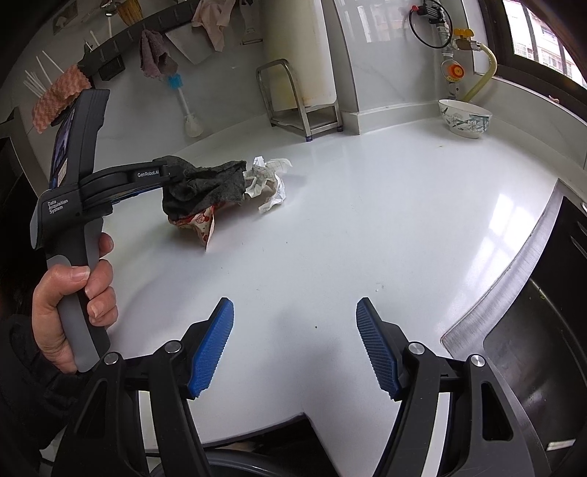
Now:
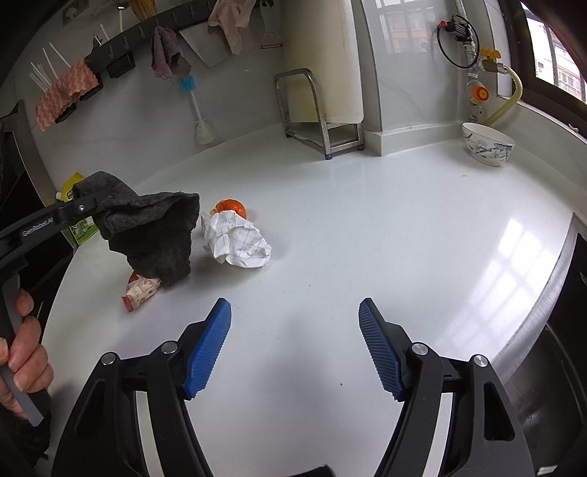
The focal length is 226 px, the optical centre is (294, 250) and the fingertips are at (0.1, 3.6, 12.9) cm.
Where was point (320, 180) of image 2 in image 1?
[303, 161]
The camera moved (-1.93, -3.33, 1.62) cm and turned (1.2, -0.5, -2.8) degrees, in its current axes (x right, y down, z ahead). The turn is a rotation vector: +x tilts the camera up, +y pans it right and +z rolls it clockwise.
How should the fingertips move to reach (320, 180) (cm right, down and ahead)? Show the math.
Same point in image 1: (303, 161)
Lens distortion: too large to triangulate
Depth ≈ 32.4 cm
Right of the camera ≈ 3.8 cm
Down from the camera ≈ -10.5 cm
From the fingertips = (right, down, depth) - fingertips = (3.8, -10.5, 32.4) - (0.1, 3.6, 12.9) = (3.7, -14.1, 19.5) cm
Between the fingers? no
